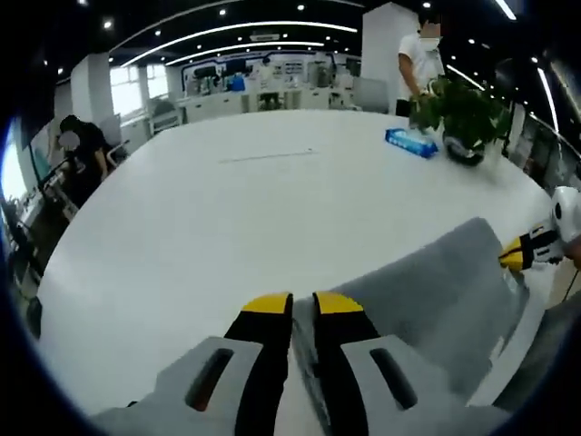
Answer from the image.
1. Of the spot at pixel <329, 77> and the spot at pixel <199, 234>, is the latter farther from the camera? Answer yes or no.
No.
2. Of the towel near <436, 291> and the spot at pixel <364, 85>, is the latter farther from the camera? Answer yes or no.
Yes.
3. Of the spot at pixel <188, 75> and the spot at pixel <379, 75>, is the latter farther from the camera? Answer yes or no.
No.
